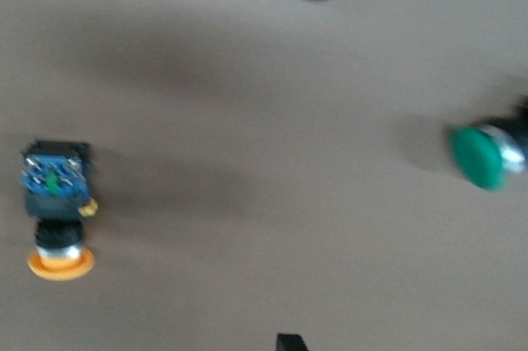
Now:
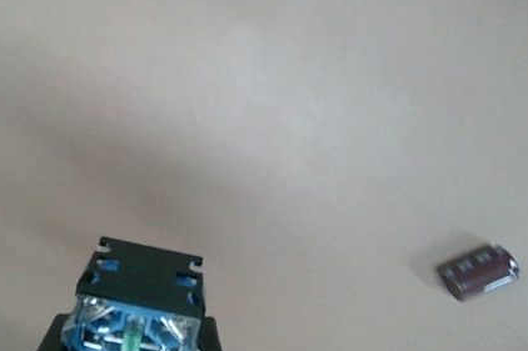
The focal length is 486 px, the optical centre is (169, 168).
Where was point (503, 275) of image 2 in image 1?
out of view
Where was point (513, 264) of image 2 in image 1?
out of view
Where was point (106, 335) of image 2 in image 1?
moved
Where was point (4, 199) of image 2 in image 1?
out of view
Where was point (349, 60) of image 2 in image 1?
out of view
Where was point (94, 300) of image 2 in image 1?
moved
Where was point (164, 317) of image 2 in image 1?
moved
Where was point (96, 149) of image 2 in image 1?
out of view
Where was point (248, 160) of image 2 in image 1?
out of view
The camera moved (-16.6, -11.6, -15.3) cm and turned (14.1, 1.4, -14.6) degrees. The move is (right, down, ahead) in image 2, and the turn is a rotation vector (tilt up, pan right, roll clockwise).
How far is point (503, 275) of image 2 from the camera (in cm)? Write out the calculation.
In image 1: out of view, so can't triangulate
Depth ≈ 39.6 cm
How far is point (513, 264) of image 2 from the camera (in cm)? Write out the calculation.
In image 1: out of view, so can't triangulate
Depth ≈ 39.9 cm
